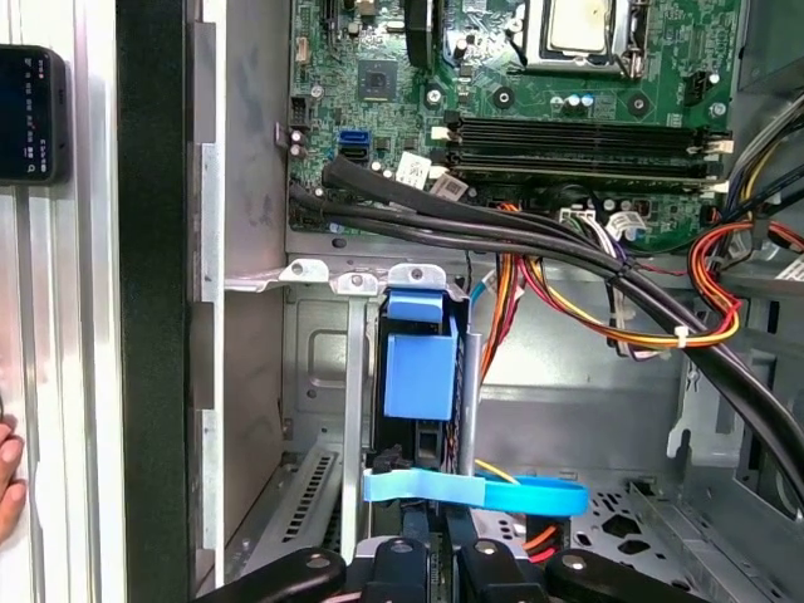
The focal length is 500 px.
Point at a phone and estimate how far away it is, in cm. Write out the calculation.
Position in the image: (34, 135)
Edge pixels: (35, 47), (35, 185)
Span in pixels = 185 - 47 = 138 px
Physical span: about 7.8 cm
Distance from the camera = focal length * physical span / span in pixels = 500 * 7.8 / 138 = 28.3 cm
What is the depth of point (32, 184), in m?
0.296
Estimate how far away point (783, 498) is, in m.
0.274
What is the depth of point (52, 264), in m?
0.314
